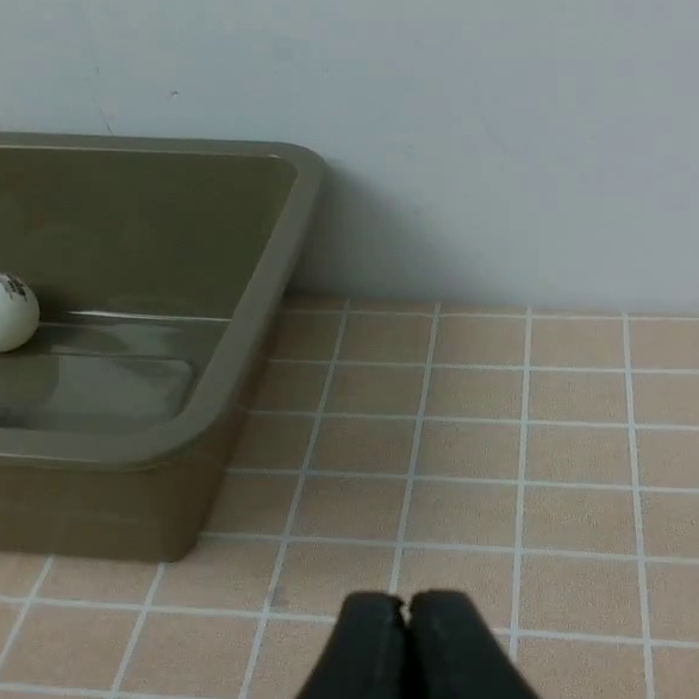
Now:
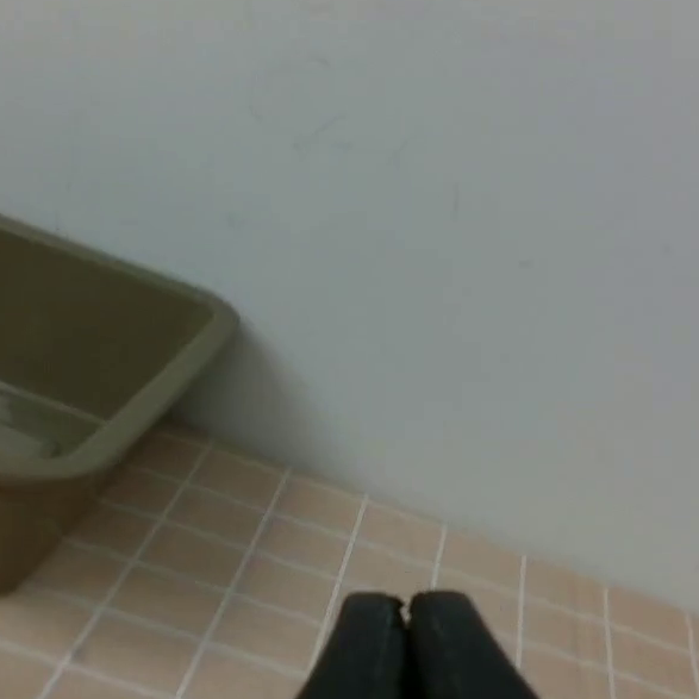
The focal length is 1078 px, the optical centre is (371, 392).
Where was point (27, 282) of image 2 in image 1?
[101, 203]
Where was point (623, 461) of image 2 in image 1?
out of view
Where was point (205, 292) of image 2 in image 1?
[282, 151]
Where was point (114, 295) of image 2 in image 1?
[191, 188]
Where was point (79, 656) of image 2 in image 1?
[277, 601]
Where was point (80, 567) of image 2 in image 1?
[251, 498]
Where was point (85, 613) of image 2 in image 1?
[270, 551]
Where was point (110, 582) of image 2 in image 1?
[286, 507]
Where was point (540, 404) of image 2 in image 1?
out of view
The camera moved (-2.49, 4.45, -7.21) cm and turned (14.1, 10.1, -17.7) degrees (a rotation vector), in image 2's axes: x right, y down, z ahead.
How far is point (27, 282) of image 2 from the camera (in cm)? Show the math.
Match in image 1: (101, 203)
Lens distortion: small
Without the rotation = (101, 203) rotated by (-14.1, -10.1, 17.7) degrees = (-68, 358)
Shift in x = -68 - 27 = -95 px
Pixels from centre = -68 - 371 = -439 px
Depth = (focal length * move right - pixels from centre * move ahead) / shift = (1078 * (-2.49) - (-439) * (-7.21)) / (-95) = (-2684.22 - 3165.19) / (-95) = -5849.41 / (-95) = 61.6 cm
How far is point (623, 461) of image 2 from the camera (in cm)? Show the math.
Match in image 1: out of view, so can't triangulate
Depth ~ 60.1 cm
